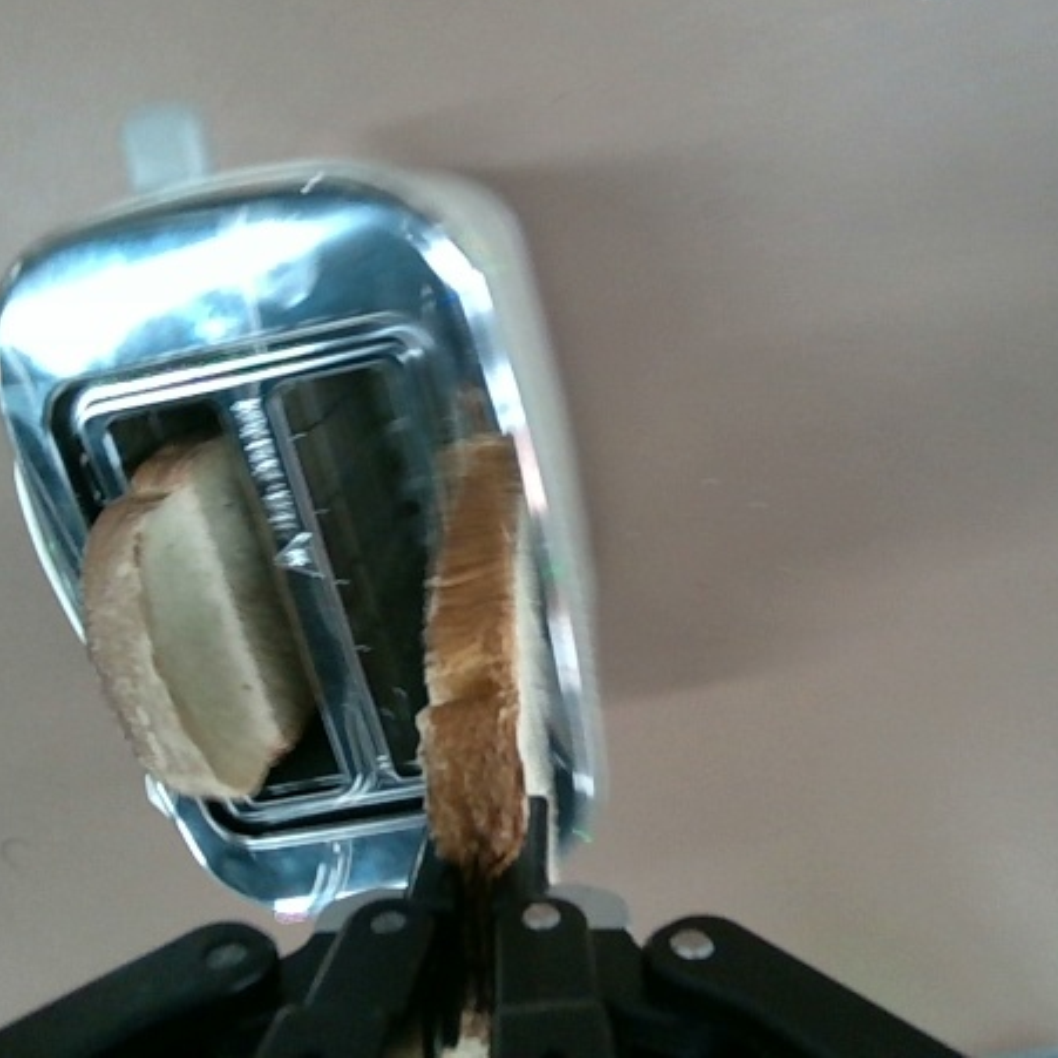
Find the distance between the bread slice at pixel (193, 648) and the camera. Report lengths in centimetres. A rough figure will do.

Roughly 26 centimetres from the viewpoint.

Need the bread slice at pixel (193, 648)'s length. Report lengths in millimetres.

It's 102 millimetres long.

